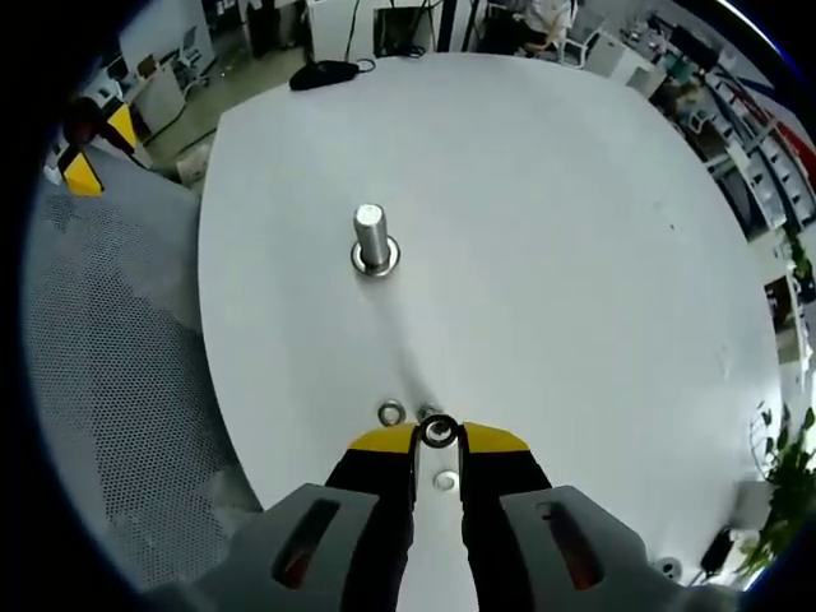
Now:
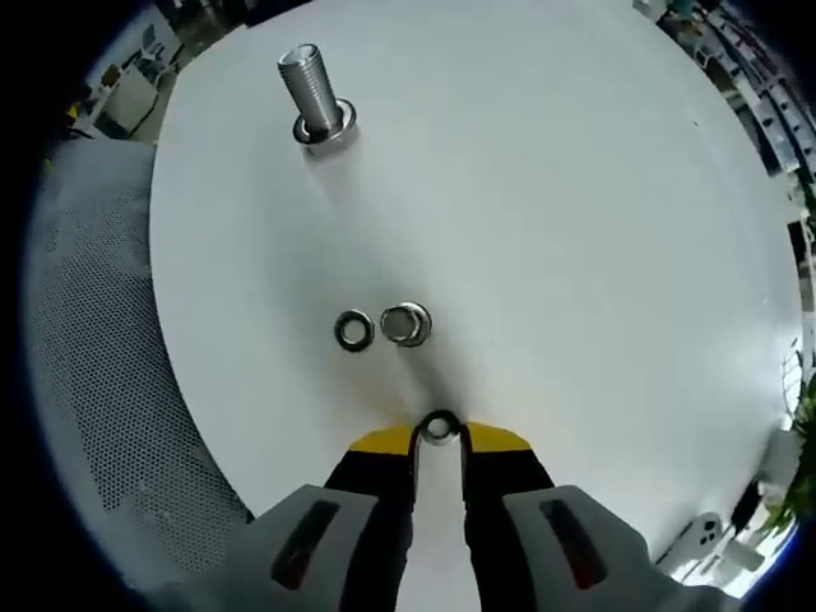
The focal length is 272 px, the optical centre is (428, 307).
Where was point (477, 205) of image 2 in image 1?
[477, 336]
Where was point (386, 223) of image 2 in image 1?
[416, 344]
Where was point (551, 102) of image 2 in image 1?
[544, 239]
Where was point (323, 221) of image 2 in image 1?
[371, 335]
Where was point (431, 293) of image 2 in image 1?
[442, 394]
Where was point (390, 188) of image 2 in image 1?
[420, 317]
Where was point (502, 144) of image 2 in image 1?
[501, 285]
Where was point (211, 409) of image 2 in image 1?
[264, 452]
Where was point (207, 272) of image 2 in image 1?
[270, 350]
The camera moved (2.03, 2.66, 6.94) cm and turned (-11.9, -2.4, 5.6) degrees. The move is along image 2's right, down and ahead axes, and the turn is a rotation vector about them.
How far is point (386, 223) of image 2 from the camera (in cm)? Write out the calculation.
Match in image 1: (416, 344)
Lens distortion: small
With the camera's turn undone = (416, 344) rotated by (11.9, 2.4, -5.6) degrees = (428, 288)
Shift in y = 288 - 223 = 65 px
Pixels from centre = 288 - 307 = -19 px
Depth = (focal length * move down - pixels from centre * move ahead) / shift = (272 * 2.66 - (-19) * 6.94) / 65 = (723.52 - (-131.86)) / 65 = 855.38 / 65 = 13.2 cm
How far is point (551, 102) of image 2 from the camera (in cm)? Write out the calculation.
Match in image 1: (544, 239)
Lens distortion: too large to triangulate
Depth by eye ≈ 13.6 cm
